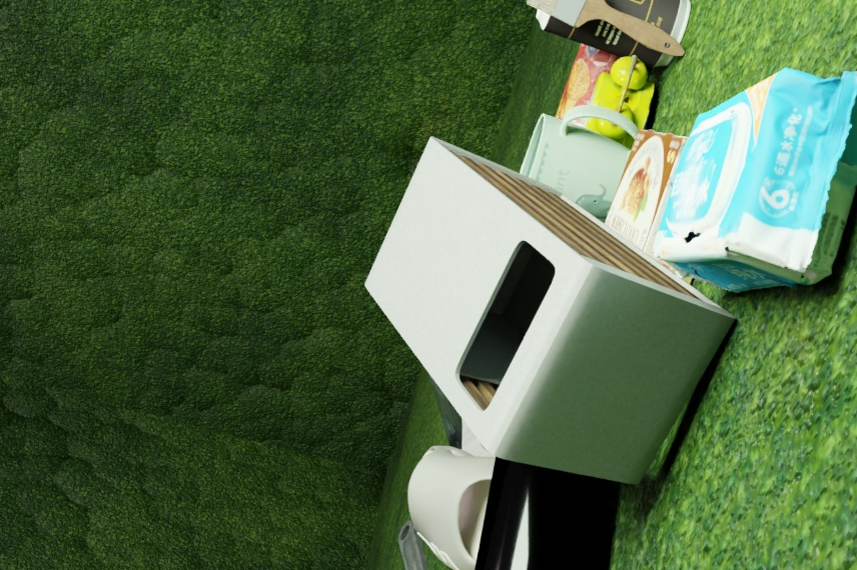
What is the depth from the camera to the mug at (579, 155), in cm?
81.3
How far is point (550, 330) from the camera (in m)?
0.531
